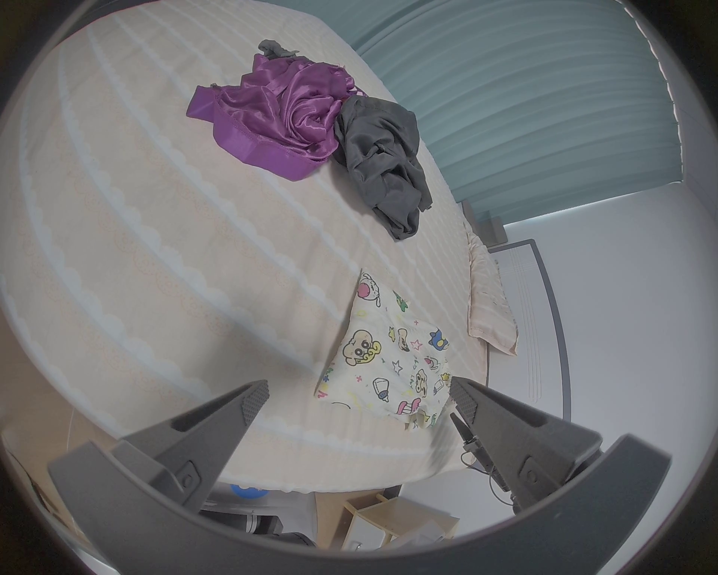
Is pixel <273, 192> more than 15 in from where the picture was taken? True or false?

False.

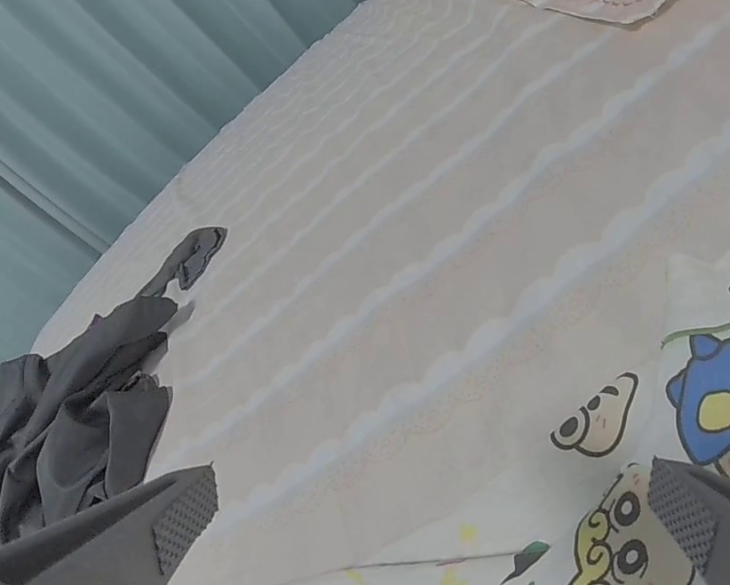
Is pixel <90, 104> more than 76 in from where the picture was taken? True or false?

False.

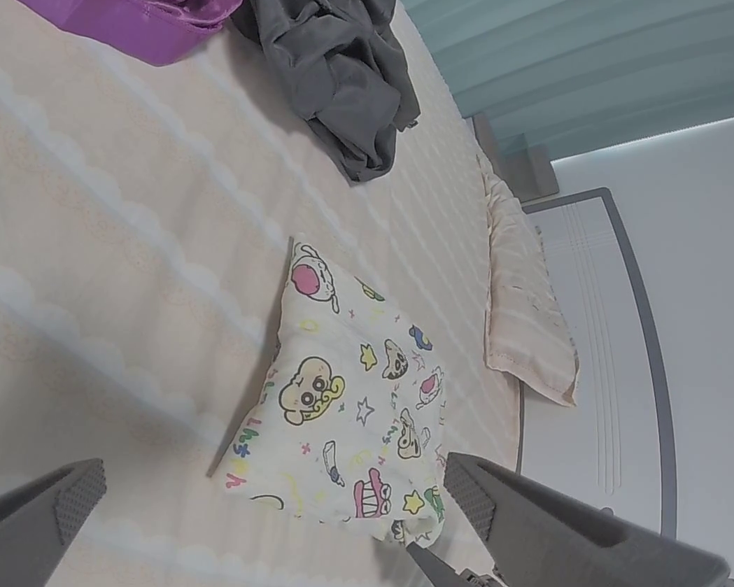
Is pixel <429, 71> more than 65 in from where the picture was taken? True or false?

False.

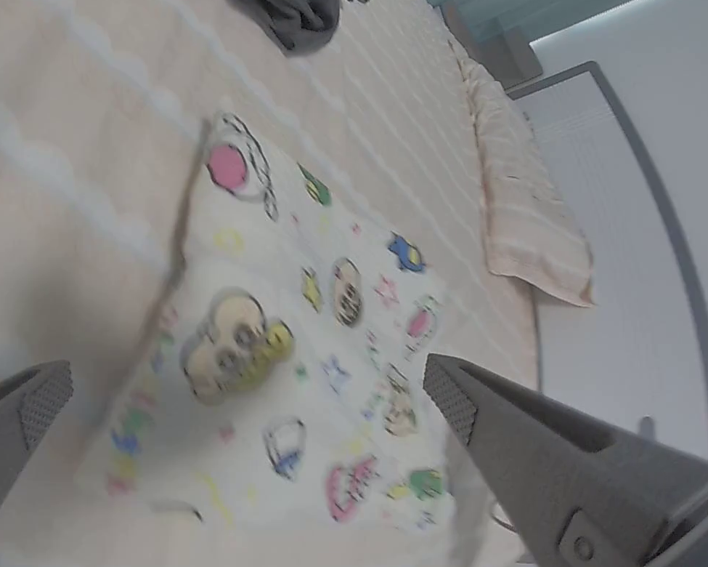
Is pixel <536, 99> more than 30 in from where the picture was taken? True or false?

True.

